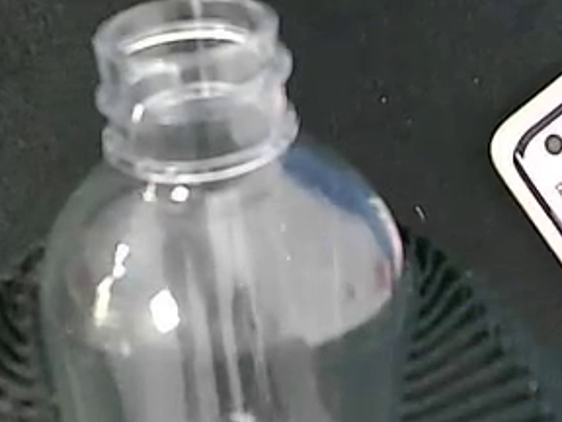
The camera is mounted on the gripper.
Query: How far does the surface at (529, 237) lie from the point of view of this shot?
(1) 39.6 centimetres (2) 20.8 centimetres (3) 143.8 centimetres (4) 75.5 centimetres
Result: 2
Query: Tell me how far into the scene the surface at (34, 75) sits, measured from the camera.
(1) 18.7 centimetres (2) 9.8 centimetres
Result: 1
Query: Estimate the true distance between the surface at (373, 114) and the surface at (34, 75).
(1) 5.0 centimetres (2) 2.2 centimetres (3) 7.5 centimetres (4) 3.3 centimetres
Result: 3
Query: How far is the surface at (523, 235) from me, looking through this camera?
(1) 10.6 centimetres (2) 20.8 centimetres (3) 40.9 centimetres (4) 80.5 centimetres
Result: 2
